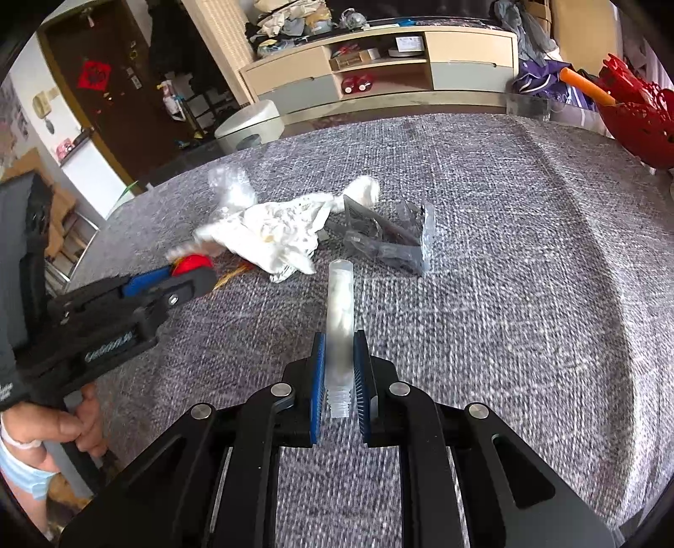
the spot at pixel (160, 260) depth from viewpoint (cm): 24
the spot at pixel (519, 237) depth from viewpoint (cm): 14
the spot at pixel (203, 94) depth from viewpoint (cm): 144
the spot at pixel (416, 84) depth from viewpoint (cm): 108
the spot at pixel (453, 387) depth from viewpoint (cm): 11
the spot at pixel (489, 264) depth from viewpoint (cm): 14
